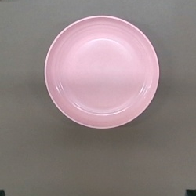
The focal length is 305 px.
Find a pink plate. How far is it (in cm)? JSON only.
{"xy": [103, 70], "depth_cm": 54.6}
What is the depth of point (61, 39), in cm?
52.3
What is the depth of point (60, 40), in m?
0.523
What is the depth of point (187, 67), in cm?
55.1
